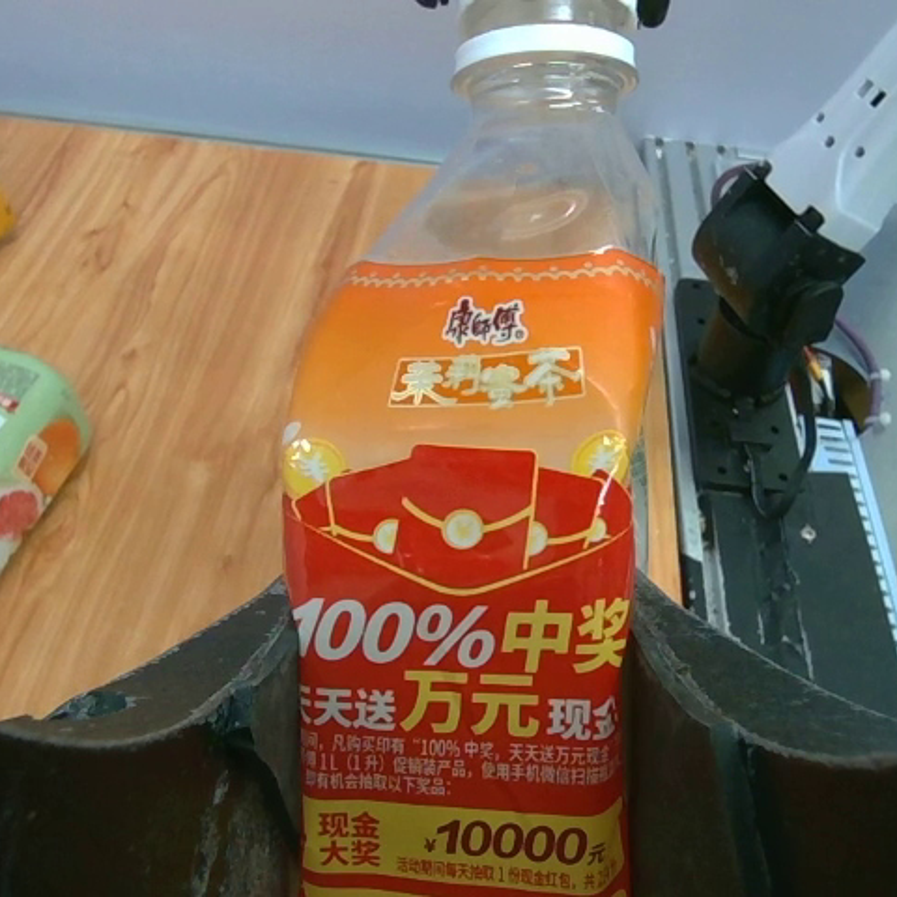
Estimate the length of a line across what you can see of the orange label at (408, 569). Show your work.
Physical span ≈ 4.1 cm
Edge pixels: (286, 563), (629, 582)
Span in pixels = √((629 − 286)² + (582 − 563)²) = 344 px
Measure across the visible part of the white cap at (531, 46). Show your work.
Physical span ≈ 2.7 cm
Edge pixels: (458, 49), (631, 43)
Span in pixels = √((631 − 458)² + (49 − 43)²) = 173 px
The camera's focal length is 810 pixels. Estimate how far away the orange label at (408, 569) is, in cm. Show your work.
Distance = focal length × physical span ÷ span in pixels = 810 × 4.1 ÷ 344 = 9.7 cm
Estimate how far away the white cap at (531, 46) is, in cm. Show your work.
Distance = focal length × physical span ÷ span in pixels = 810 × 2.7 ÷ 173 = 12.6 cm
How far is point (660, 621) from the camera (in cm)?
10.1
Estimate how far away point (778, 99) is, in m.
0.729
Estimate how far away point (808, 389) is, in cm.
56.6
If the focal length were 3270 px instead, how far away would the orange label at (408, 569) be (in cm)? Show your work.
Distance = focal length × physical span ÷ span in pixels = 3270 × 4.1 ÷ 344 = 39.0 cm
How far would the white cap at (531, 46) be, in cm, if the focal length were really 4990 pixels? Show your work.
Distance = focal length × physical span ÷ span in pixels = 4990 × 2.7 ÷ 173 = 77.9 cm
